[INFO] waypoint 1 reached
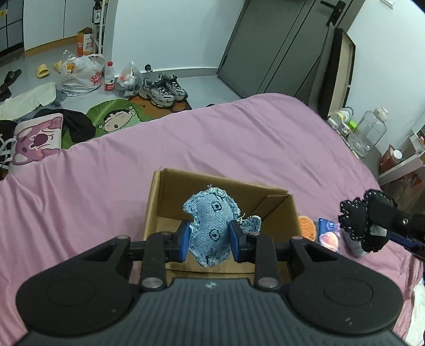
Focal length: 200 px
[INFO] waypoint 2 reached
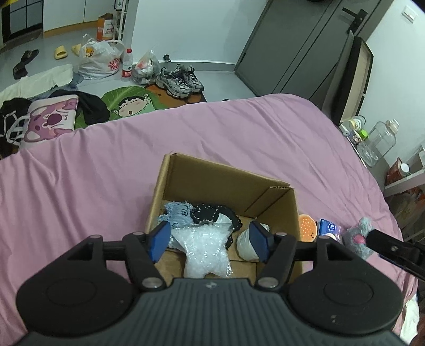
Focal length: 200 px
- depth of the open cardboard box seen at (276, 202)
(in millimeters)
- 242 mm
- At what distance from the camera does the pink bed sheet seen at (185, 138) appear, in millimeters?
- 325 mm
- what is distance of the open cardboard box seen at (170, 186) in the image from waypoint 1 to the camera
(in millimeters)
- 199 mm
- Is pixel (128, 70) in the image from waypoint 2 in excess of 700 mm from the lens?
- Yes
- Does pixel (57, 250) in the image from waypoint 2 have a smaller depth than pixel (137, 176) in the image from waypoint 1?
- Yes
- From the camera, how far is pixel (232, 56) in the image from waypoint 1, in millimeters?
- 1340 mm
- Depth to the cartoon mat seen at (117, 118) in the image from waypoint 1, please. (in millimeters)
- 911 mm
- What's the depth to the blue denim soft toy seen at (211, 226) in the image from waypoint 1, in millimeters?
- 136 mm
